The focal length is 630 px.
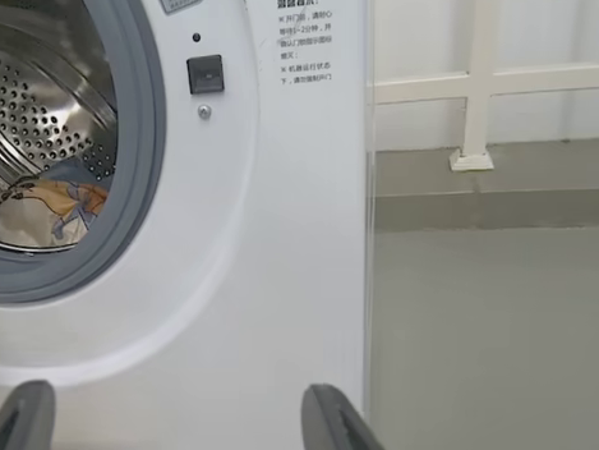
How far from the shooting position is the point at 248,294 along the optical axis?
1.383 ft

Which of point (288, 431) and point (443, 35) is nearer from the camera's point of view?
point (288, 431)

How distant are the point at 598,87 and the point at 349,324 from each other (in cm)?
88.5

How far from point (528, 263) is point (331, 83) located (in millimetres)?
762

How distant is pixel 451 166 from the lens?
1.194 m

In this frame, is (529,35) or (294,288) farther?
(529,35)

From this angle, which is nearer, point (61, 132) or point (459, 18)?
point (61, 132)

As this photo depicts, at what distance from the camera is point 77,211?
605 millimetres

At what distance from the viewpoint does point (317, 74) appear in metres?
0.361

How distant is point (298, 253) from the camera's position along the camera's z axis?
0.405 metres

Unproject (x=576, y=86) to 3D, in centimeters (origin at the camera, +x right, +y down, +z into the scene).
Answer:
(42.6, -21.4, 113.2)

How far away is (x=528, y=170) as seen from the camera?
1.207 metres

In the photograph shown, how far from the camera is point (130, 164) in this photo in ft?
1.331

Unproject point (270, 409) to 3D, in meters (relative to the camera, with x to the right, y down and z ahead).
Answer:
(-0.021, 0.135, 0.458)

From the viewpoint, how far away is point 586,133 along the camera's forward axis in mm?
1275

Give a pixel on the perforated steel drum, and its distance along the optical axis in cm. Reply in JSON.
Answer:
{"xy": [19, 95], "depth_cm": 71.1}

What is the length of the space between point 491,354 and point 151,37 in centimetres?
61.0

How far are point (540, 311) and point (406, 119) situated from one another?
1.375ft
